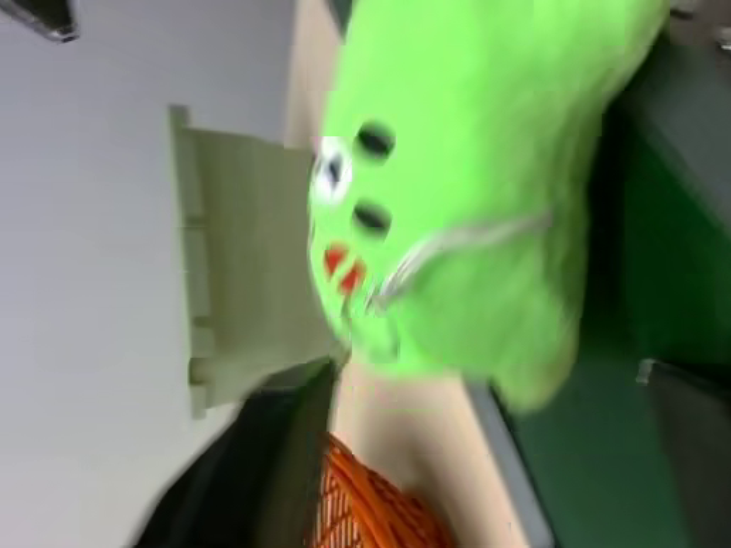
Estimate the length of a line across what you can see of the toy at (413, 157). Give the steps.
Actual size ≈ 5.5 cm
Opposite edges: (320, 132), (585, 204)
Size in pixels = √((585 − 320)² + (204 − 132)²) = 275 px
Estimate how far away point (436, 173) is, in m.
0.096
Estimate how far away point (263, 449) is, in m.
0.072
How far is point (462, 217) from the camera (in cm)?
9.5
